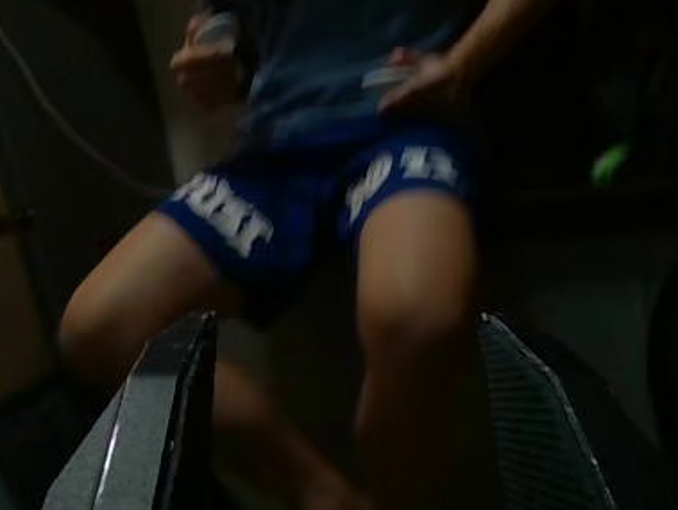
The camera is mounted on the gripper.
Check: the surface at (405,389) nearer than 40 centimetres to camera? Answer yes or no.
Answer: no
The surface at (263,54) nearer to the lens than the surface at (525,478)? Answer yes or no.
Answer: no
Measure how far the person @ (342,86) and the surface at (405,83) are from each other. I need it in centimeters. No need to be exact. Write numbers in words.
Answer: ten centimetres
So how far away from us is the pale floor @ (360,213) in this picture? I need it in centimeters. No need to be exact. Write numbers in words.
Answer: pale floor not visible
